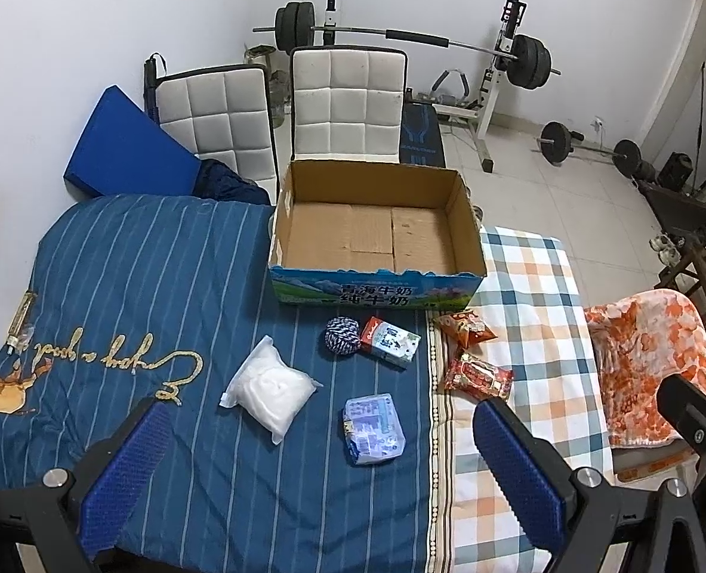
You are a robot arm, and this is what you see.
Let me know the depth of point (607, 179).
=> About 8 ft.
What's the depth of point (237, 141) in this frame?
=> Roughly 4 ft.
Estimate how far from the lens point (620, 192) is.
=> Approximately 8 ft.
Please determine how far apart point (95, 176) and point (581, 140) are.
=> roughly 11 ft
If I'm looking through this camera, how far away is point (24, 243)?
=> It's 2 ft away.
